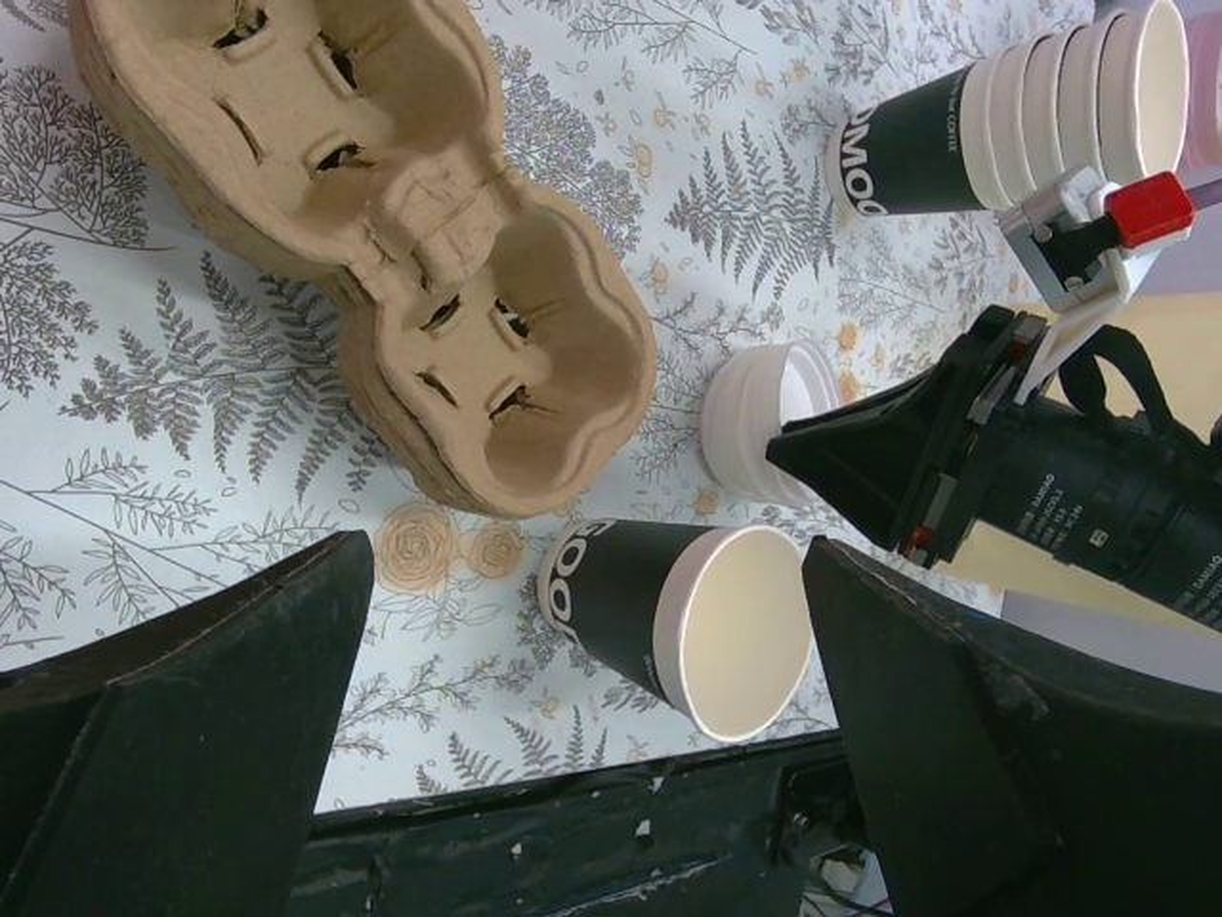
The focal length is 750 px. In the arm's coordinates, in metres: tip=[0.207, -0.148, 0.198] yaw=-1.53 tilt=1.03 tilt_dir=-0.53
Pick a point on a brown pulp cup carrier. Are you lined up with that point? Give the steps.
Brown pulp cup carrier: at (325, 132)
Where the gripper would land if it went straight down: (276, 484)
Offset right in the picture ~ 0.007 m
Offset up in the picture ~ 0.123 m
Picture right, in the arm's axes = (cos(yaw), sin(yaw)) = (cos(-1.53), sin(-1.53)) = (0.041, -0.999)
Picture up, in the arm's axes = (-sin(yaw), cos(yaw)) = (0.999, 0.041)
Move = offset right * picture right + offset up * picture up = 0.007 * (0.041, -0.999) + 0.123 * (0.999, 0.041) = (0.123, -0.002) m
Goal = tip + move = (0.207, -0.148) + (0.123, -0.002) = (0.330, -0.150) m
Length of the move = sqrt(0.123**2 + (-0.002)**2) = 0.123 m
Lined up (within 0.02 m)? 0.123 >= 0.02, so no
